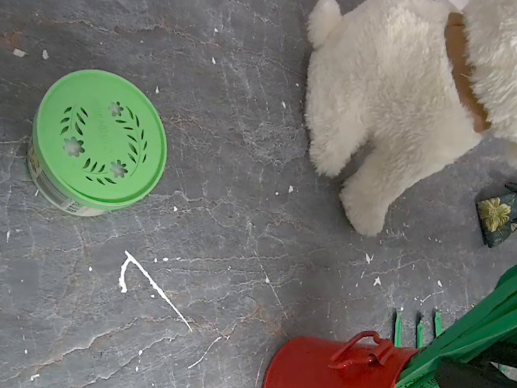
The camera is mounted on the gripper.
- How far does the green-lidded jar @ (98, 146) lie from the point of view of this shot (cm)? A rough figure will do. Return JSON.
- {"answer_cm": 22}
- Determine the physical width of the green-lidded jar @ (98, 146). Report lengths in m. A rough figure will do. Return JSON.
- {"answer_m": 0.07}
